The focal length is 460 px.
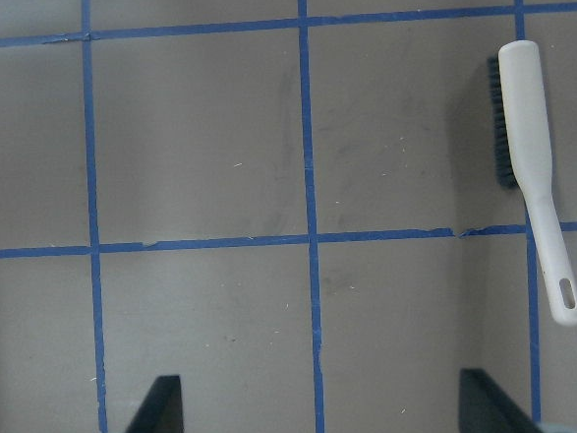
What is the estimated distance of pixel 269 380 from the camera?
0.505 m

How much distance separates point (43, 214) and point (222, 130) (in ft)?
0.726

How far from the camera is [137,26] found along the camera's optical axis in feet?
1.640

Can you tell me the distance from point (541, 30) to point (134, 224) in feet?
1.605

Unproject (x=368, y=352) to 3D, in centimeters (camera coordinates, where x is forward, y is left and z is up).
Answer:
(50.3, -8.7, -15.0)

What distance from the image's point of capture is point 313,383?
50.4cm

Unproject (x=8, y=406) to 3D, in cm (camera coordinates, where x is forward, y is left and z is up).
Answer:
(51.1, 31.8, -21.6)

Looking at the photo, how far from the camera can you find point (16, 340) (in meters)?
0.509

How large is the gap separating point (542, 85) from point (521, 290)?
21.5 cm

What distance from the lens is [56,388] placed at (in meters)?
0.509

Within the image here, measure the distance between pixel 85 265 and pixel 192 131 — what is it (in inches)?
7.53

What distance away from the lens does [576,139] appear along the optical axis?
49.4 cm

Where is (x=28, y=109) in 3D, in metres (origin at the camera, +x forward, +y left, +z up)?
(0.504, 0.290, 0.119)

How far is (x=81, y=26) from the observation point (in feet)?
1.644

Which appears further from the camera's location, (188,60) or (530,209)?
(188,60)

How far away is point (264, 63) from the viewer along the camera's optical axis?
1.636 feet

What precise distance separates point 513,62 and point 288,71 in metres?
0.225

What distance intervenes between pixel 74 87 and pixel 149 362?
12.50 inches

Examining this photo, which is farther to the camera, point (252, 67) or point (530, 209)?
point (252, 67)

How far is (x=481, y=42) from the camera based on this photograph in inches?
19.45

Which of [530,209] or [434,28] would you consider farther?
[434,28]
